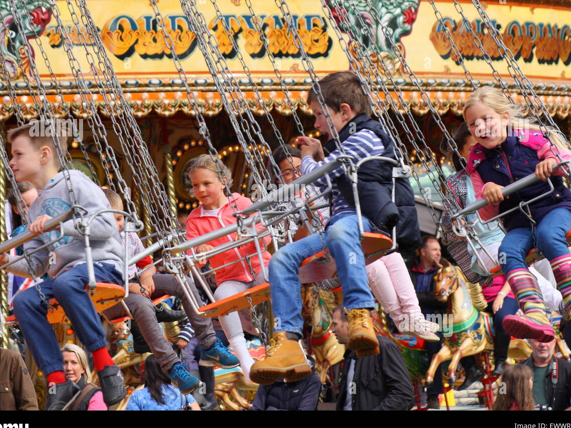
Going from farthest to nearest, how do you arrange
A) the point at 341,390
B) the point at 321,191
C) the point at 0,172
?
the point at 0,172
the point at 341,390
the point at 321,191

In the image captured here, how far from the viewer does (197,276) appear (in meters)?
14.2

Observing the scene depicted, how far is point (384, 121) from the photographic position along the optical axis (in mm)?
15026

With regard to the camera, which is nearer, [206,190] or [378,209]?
[378,209]

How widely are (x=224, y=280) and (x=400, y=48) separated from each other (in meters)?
7.02

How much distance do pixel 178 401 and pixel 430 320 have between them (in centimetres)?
376

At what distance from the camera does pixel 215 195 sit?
15968mm

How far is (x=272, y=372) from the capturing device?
12.0 metres

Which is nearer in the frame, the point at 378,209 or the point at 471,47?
the point at 378,209

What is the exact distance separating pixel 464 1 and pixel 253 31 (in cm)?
235

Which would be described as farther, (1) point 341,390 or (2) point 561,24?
(2) point 561,24

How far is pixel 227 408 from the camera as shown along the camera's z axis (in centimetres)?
2026

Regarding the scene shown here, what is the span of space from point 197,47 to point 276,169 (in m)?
8.28

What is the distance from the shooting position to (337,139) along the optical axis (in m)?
12.5

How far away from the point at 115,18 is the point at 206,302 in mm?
3497

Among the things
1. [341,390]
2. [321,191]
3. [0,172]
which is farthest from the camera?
[0,172]

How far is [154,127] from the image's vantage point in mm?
22201

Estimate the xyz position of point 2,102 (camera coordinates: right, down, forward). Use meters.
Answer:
(-2.41, -0.95, 20.45)

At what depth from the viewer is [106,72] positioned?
18.0 metres

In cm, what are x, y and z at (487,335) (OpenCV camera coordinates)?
(170, 103, 2024)

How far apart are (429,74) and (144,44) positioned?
8.90 feet

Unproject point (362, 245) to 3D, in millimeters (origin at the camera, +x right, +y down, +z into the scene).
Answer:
(404, 164, 12579)

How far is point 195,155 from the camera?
22.5 meters
